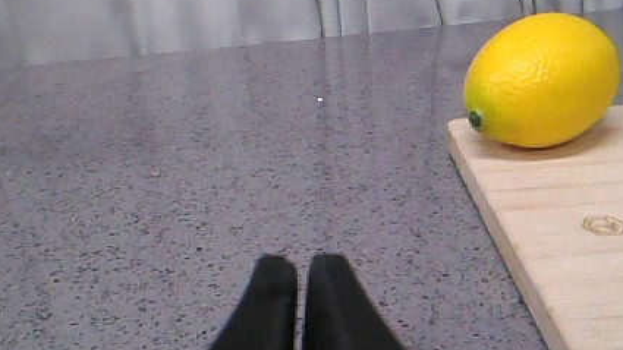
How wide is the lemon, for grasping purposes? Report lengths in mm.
76

